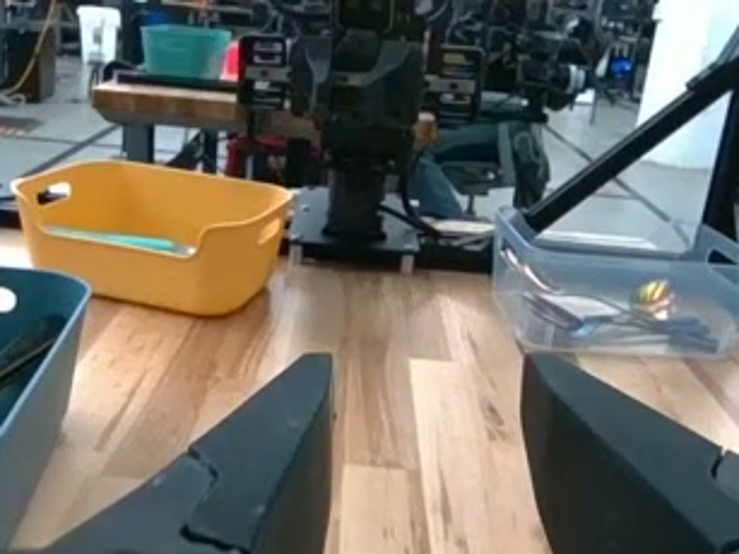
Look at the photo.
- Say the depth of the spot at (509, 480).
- 44.5 cm
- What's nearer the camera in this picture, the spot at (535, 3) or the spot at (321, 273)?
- The spot at (321, 273)
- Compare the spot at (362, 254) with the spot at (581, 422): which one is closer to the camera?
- The spot at (581, 422)
